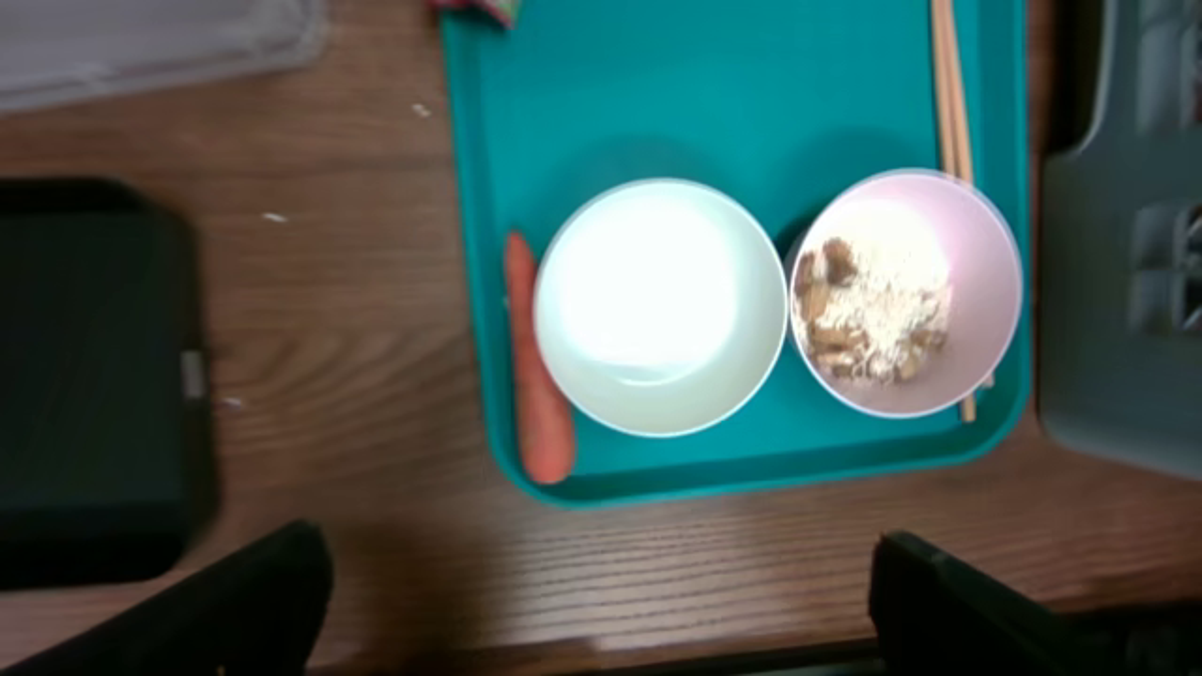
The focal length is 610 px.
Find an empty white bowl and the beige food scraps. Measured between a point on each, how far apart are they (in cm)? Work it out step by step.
Empty white bowl: pixel (656, 307), depth ≈ 32.6 cm
Beige food scraps: pixel (868, 308), depth ≈ 31.3 cm
Difference in the image plane ≈ 10.8 cm
Depth difference = 32.6 − 31.3 = 1.3 cm
Distance = √(difference in the image plane² + depth difference²) = √(10.8² + 1.3²) = 10.9 cm
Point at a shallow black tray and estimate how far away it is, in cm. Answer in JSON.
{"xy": [85, 376], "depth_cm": 31.0}
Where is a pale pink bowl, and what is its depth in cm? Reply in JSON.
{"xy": [977, 237], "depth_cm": 30.7}
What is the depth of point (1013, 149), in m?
0.33
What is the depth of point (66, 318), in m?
0.31
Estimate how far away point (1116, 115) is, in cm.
30.1
